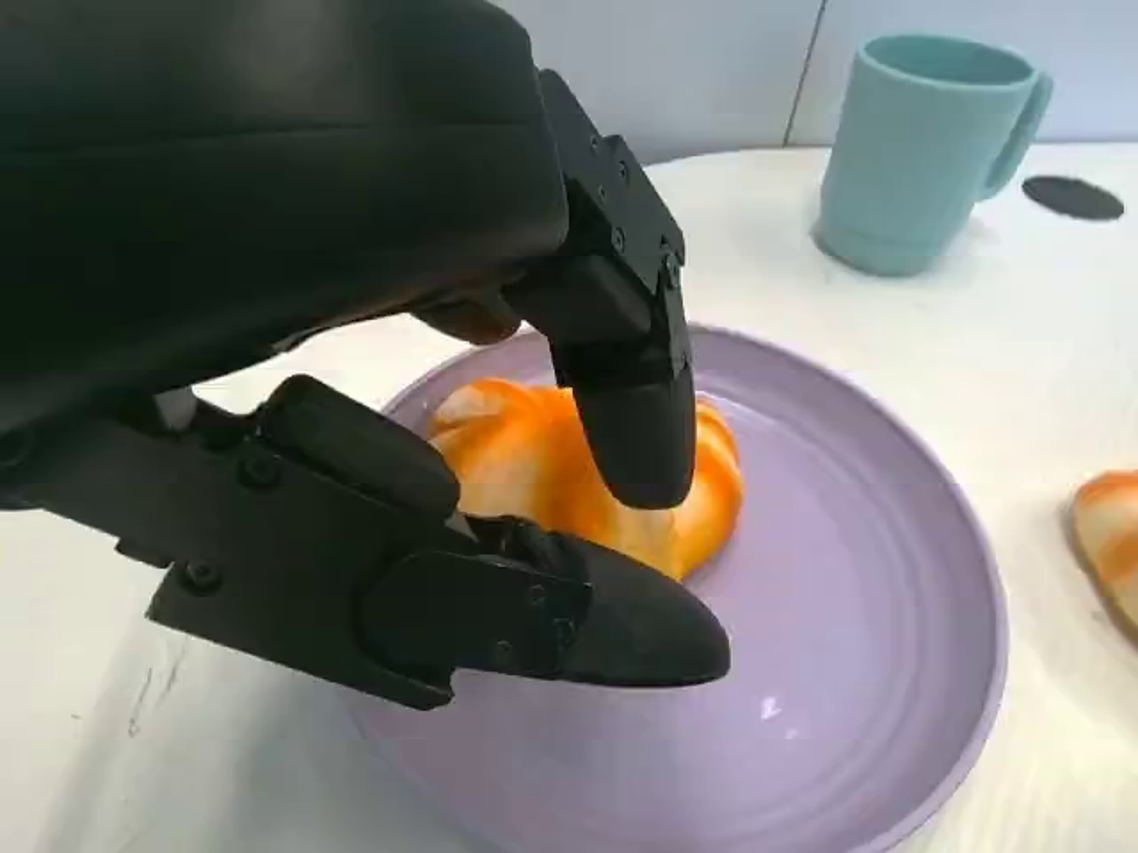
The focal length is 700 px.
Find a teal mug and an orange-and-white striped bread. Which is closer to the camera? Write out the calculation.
Teal mug: at (923, 151), depth ≈ 31.1 cm
Orange-and-white striped bread: at (507, 455), depth ≈ 19.9 cm
Comparison: 19.9 < 31.1
Closer: orange-and-white striped bread
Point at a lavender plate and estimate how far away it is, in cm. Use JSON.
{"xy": [854, 638], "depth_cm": 21.7}
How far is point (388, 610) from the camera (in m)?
0.090
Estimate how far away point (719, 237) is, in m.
0.393
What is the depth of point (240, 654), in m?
0.210
